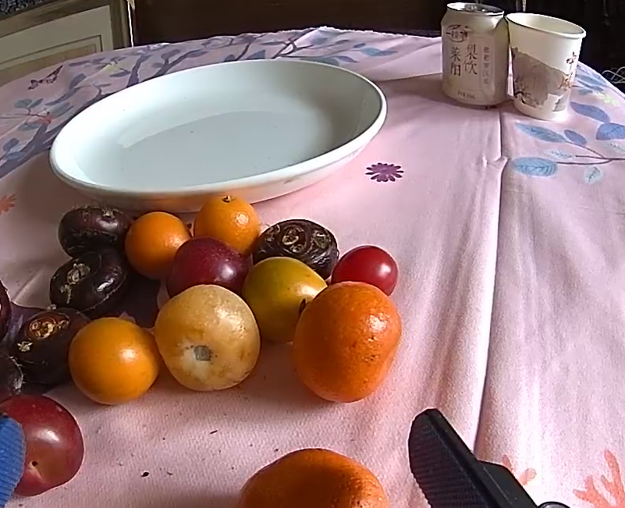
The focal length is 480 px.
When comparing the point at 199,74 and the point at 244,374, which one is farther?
the point at 199,74

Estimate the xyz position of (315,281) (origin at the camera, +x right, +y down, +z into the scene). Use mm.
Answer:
(1, 12, 206)

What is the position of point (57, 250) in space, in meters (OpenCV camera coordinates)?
(-0.163, -0.003, 0.279)

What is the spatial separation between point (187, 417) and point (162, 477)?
0.029 metres

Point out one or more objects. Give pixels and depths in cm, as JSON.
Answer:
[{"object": "plate", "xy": [215, 138], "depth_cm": 37.5}]

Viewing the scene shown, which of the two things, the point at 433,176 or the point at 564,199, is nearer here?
the point at 564,199

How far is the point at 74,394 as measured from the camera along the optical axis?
0.624 ft

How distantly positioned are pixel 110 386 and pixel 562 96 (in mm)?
413

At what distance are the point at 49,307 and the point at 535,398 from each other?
0.810 ft

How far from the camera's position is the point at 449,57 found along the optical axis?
16.00 inches

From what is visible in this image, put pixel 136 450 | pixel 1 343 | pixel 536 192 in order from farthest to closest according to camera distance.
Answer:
pixel 536 192 → pixel 1 343 → pixel 136 450

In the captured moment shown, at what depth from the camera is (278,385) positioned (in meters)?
0.195

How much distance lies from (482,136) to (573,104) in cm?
13.8

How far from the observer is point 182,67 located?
56.5 centimetres

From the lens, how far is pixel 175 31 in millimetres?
1200

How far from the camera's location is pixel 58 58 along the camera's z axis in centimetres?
119.6

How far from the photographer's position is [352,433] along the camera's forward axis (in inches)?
6.91

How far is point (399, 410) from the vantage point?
0.182 meters
